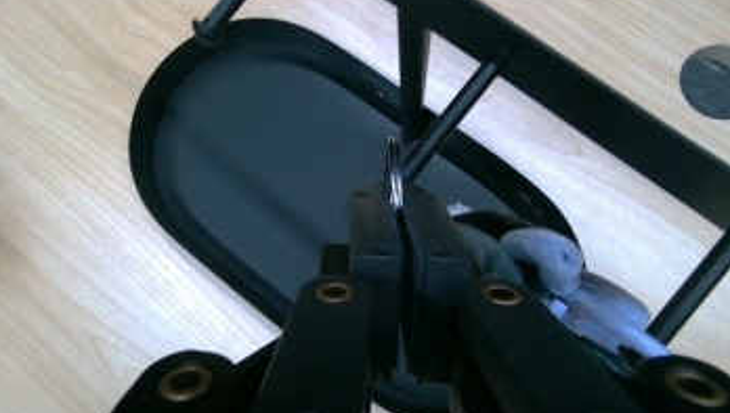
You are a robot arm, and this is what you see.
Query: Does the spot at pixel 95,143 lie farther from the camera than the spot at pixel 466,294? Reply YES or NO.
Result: YES.
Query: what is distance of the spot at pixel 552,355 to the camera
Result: About 0.060 metres.
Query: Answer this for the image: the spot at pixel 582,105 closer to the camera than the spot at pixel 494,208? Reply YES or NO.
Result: YES.
